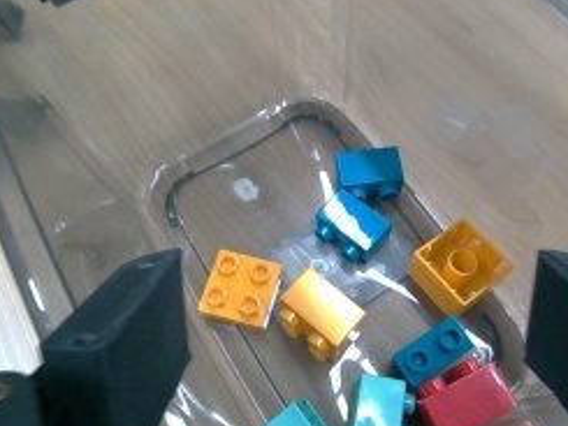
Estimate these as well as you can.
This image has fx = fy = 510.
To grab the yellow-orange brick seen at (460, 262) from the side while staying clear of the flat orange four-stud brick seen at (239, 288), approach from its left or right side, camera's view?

right

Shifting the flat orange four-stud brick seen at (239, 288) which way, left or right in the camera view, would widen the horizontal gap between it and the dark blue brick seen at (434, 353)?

left

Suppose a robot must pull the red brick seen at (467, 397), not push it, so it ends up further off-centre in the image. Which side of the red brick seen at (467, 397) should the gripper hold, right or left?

right

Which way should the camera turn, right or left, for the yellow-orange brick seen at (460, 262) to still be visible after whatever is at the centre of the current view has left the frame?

right

